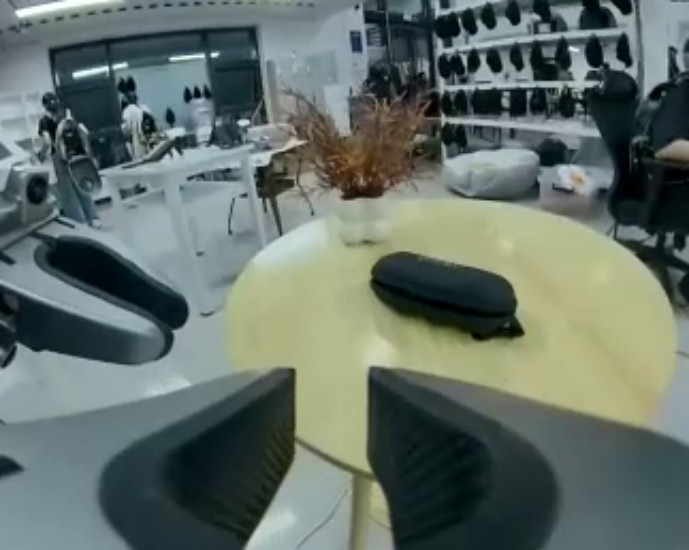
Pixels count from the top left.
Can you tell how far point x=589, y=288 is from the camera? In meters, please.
0.362
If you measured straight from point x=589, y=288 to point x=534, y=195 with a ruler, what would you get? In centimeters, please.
272.3
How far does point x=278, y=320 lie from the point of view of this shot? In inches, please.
15.0
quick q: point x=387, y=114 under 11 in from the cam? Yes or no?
no
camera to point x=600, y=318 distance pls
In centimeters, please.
31.6
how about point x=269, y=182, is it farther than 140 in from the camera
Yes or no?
no
